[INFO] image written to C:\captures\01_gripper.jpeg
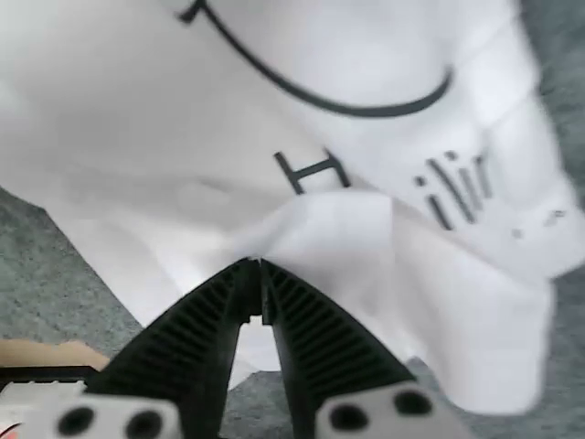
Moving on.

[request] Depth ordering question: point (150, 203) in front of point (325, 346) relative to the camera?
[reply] No.
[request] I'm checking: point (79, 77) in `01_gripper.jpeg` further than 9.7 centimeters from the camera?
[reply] Yes.
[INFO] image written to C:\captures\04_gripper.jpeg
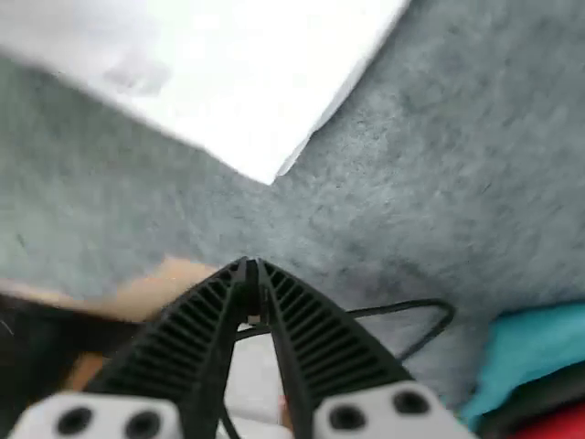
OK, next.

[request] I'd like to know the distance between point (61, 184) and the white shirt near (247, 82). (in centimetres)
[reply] 11.1 centimeters.
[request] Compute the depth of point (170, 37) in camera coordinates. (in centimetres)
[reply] 15.6 centimeters.
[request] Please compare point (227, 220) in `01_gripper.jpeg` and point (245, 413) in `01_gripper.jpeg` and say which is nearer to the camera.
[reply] Point (227, 220) in `01_gripper.jpeg`.
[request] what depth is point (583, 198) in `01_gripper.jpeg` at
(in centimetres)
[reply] 13.5 centimeters.
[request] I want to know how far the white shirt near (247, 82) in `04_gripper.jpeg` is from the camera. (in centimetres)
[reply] 16.3 centimeters.
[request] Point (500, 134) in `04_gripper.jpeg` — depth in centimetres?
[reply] 16.4 centimeters.
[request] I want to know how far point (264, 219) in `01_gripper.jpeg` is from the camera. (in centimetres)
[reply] 13.8 centimeters.
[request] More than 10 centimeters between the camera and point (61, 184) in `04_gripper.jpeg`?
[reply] Yes.
